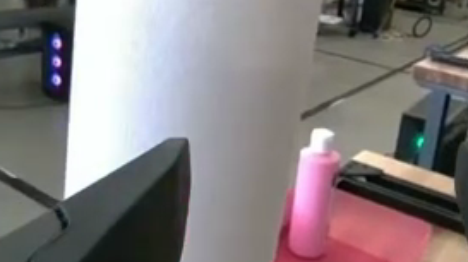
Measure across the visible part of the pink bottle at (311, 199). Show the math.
Real size ≈ 17.1 cm
Edge pixels: (303, 257), (323, 128)
Apparent size = √((323 − 303)² + (257 − 128)²) = 131 px
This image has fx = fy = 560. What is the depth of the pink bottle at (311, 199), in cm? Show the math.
Depth = focal length × real size ÷ apparent size = 560 × 17.1 ÷ 131 = 73.1 cm
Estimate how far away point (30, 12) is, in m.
3.572
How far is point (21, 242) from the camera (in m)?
0.067
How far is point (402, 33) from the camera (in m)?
5.911
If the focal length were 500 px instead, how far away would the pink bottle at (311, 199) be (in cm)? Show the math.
Depth = focal length × real size ÷ apparent size = 500 × 17.1 ÷ 131 = 65.3 cm
